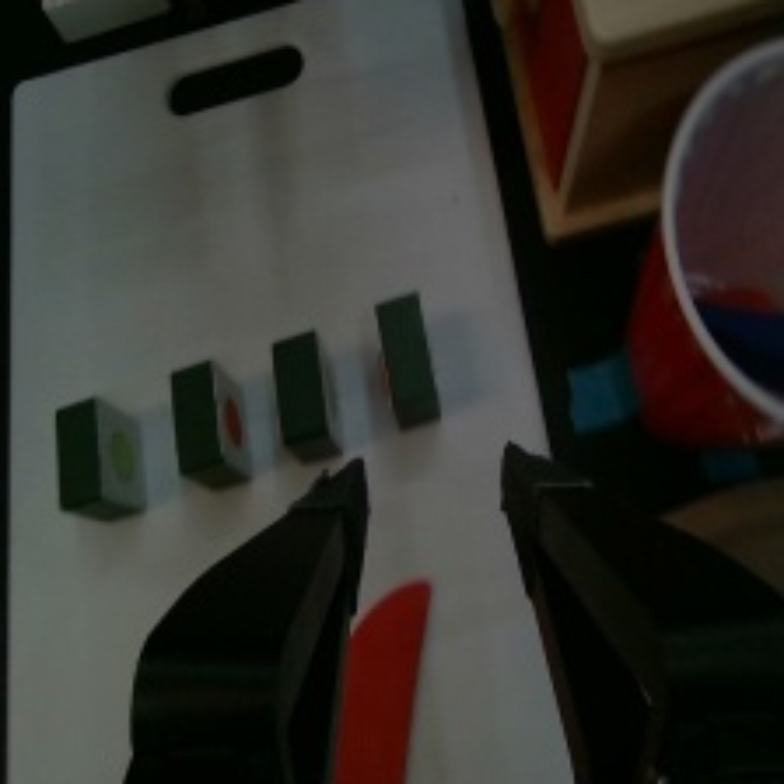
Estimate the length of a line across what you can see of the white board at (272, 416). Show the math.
Actual span ≈ 27.9 cm
Edges: (12, 416), (540, 416)
Span in pixels = 540 - 12 = 528 px
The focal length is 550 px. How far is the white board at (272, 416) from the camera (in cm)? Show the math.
Depth = focal length × actual span / span in pixels = 550 × 27.9 / 528 = 29.1 cm
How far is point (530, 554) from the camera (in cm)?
12.6
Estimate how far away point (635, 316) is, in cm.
24.3
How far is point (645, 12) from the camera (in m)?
0.194
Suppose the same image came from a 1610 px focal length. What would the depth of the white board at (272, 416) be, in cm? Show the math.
Depth = focal length × actual span / span in pixels = 1610 × 27.9 / 528 = 85.1 cm
